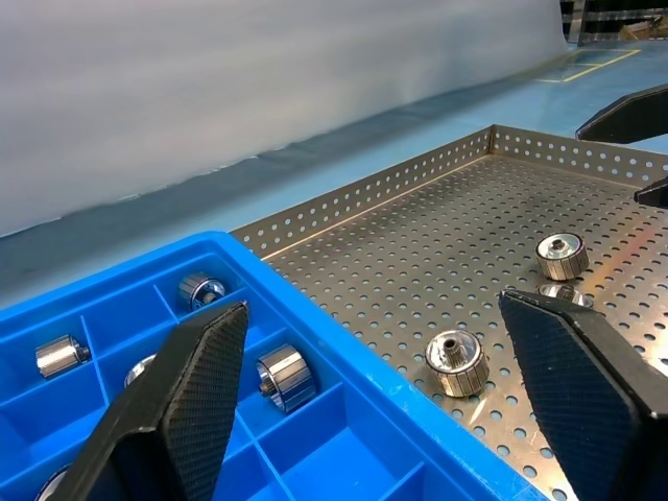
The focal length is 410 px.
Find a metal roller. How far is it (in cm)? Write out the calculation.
Location: (562, 256)
Endpoints: (554, 233), (570, 279)
Apparent span = √((570 − 554)² + (279 − 233)²) = 49 px
True span ≈ 4.0 cm
Depth = focal length × true span ÷ apparent span = 410 × 4.0 ÷ 49 = 33.5 cm
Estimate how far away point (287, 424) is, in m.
0.202
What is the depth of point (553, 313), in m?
0.082
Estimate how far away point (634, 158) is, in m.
0.437
